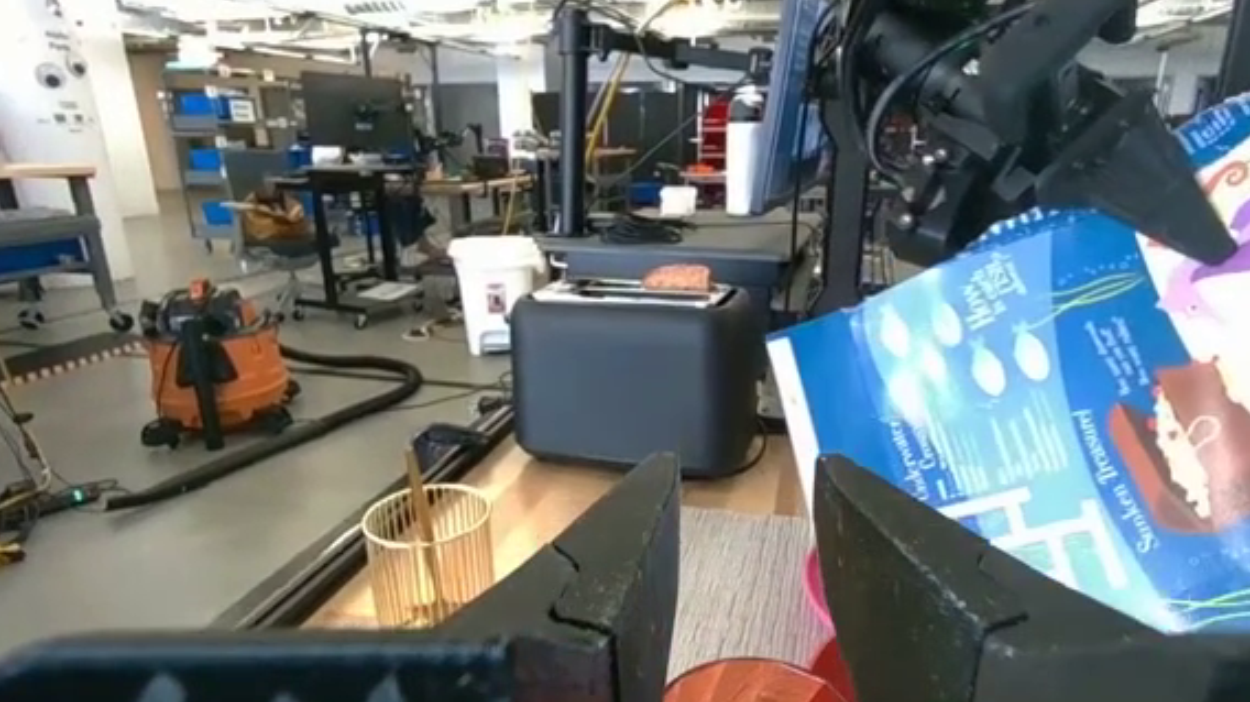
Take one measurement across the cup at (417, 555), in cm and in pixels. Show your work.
Actual span ≈ 7.5 cm
Endpoints: (368, 555), (491, 555)
Span in pixels = 491 - 368 = 123 px
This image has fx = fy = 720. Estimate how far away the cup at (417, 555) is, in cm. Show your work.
Distance = focal length * actual span / span in pixels = 720 * 7.5 / 123 = 43.9 cm
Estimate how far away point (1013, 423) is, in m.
0.31
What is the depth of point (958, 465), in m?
0.32
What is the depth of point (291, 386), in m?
3.19
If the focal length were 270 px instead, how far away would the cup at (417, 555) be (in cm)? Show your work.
Distance = focal length * actual span / span in pixels = 270 * 7.5 / 123 = 16.5 cm
